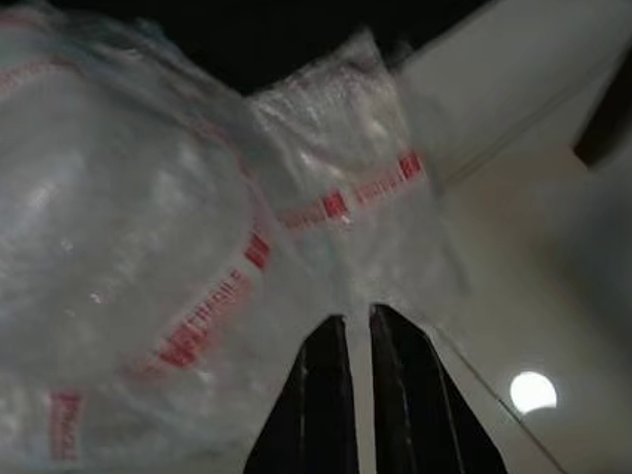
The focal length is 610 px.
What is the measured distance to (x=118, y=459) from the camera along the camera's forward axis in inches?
28.02

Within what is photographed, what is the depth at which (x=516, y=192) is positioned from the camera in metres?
0.810

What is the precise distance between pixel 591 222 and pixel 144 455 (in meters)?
0.641

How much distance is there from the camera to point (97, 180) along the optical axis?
0.470m

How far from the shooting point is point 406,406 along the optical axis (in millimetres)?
77

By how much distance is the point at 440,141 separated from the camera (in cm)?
83.2

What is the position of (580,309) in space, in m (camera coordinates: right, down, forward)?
(0.337, 0.094, 0.769)

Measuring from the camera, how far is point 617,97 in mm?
715

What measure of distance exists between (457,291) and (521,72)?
338 millimetres

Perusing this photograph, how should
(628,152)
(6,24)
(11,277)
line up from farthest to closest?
1. (628,152)
2. (6,24)
3. (11,277)

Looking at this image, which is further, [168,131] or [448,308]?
[448,308]

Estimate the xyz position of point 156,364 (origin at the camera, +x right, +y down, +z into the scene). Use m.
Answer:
(-0.160, 0.130, 0.603)

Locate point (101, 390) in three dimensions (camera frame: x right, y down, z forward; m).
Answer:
(-0.240, 0.173, 0.670)

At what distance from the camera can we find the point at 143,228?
0.506m

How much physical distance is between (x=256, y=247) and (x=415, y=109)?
375 mm

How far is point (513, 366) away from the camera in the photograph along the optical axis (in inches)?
29.18

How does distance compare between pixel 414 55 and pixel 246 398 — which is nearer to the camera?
pixel 246 398

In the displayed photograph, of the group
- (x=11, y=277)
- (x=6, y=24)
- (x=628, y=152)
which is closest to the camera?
(x=11, y=277)

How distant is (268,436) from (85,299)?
0.466 metres

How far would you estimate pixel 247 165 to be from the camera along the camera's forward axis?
0.682 metres

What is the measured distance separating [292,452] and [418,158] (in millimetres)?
699

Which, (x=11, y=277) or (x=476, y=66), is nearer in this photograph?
(x=11, y=277)

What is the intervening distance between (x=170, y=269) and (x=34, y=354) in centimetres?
13.7
